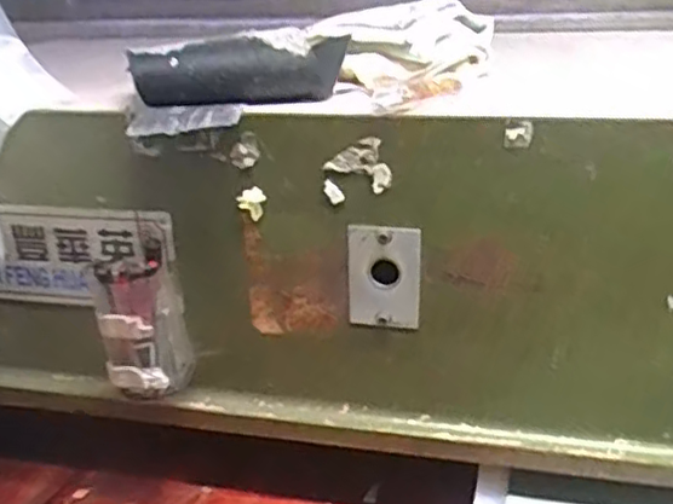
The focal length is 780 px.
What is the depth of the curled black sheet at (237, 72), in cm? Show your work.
Edge pixels: (129, 71), (342, 65)
Real span ≈ 18.5 cm
Span in the image = √((342 - 129)² + (71 - 65)²) = 213 px
Distance = focal length · real span / span in the image = 780 · 18.5 / 213 = 67.7 cm
